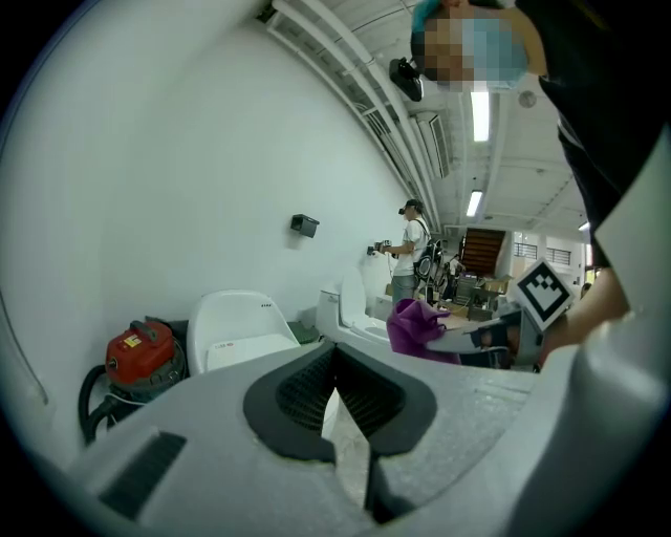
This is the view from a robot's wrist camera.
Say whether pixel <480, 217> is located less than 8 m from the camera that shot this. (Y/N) Y
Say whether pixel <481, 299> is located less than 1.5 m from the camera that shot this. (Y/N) N
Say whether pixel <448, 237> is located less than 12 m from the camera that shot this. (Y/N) Y
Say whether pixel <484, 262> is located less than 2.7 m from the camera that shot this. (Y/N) N
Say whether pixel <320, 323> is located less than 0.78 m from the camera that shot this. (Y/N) N
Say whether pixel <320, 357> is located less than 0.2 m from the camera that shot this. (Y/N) Y
